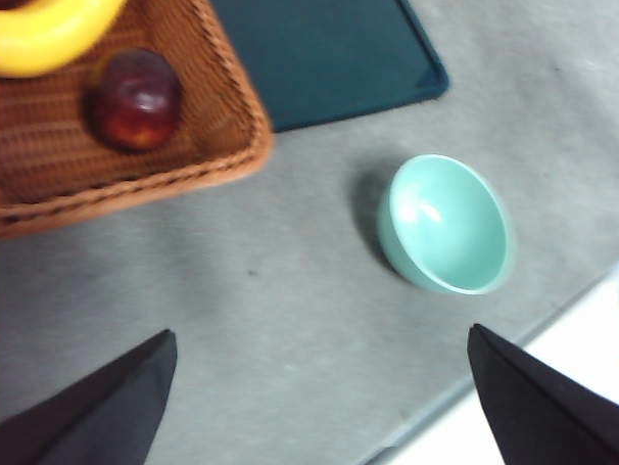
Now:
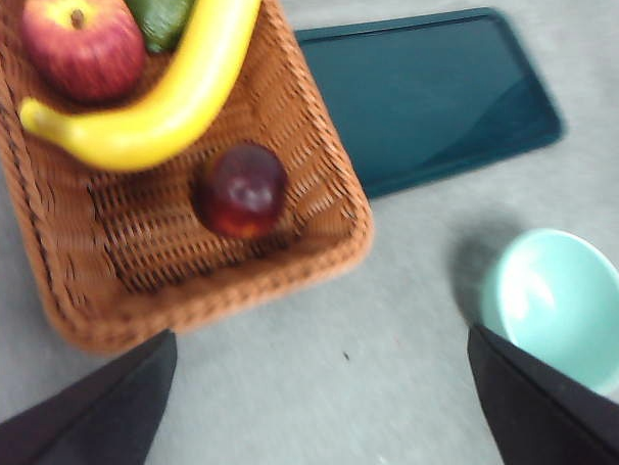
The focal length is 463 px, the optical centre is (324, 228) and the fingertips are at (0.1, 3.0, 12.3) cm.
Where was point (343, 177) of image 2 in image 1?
[240, 90]
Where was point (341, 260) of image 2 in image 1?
[239, 164]
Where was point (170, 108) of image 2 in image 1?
[56, 16]
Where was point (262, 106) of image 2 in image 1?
[155, 31]
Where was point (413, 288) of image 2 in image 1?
[315, 214]
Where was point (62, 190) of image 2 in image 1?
out of view
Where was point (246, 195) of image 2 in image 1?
[138, 96]
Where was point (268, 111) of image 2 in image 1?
[162, 35]
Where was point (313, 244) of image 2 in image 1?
[211, 155]
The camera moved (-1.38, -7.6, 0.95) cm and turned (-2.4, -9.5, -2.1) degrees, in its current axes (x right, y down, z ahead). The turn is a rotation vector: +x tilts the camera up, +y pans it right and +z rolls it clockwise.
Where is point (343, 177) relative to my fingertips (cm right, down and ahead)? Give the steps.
In image 1: (240, 90)
Lens distortion: small
Corrected for the turn = (240, 90) rotated by (2.4, 9.5, 2.1) degrees = (322, 69)
Parallax in y = 69 − 177 = -108 px
Pixels from centre = 69 − 228 = -159 px
Depth = (focal length × move down − pixels from centre × move ahead) ÷ parallax = (463 × (-7.6) − (-159) × 0.95) ÷ (-108) = (-3518.8 − (-151.05)) ÷ (-108) = -3367.75 ÷ (-108) = 31.2 cm
Right of the camera = (x − centre x) × depth ÷ focal length = (343 − 324) × 31.2 ÷ 463 = 1.3 cm
Down from the camera = (y − centre y) × depth ÷ focal length = (177 − 228) × 31.2 ÷ 463 = -3.4 cm
From the fingertips = (right, down, depth) − fingertips = (1.3, -3.4, 31.2) − (0.1, 3.0, 12.3) = (1.2, -6.4, 18.9) cm
Would the fingertips close on that exact spot? no
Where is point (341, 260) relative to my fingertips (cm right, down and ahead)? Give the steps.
In image 1: (239, 164)
Lens distortion: small
Corrected for the turn = (239, 164) rotated by (2.4, 9.5, 2.1) degrees = (319, 144)
Parallax in y = 144 − 260 = -116 px
Pixels from centre = 144 − 228 = -84 px
Depth = (focal length × move down − pixels from centre × move ahead) ÷ parallax = (463 × (-7.6) − (-84) × 0.95) ÷ (-116) = (-3518.8 − (-79.8)) ÷ (-116) = -3439 ÷ (-116) = 29.6 cm
Right of the camera = (x − centre x) × depth ÷ focal length = (341 − 324) × 29.6 ÷ 463 = 1.1 cm
Down from the camera = (y − centre y) × depth ÷ focal length = (260 − 228) × 29.6 ÷ 463 = 2.0 cm
From the fingertips = (right, down, depth) − fingertips = (1.1, 2.0, 29.6) − (0.1, 3.0, 12.3) = (1.0, -1.0, 17.3) cm
Would the fingertips close on that exact spot? no
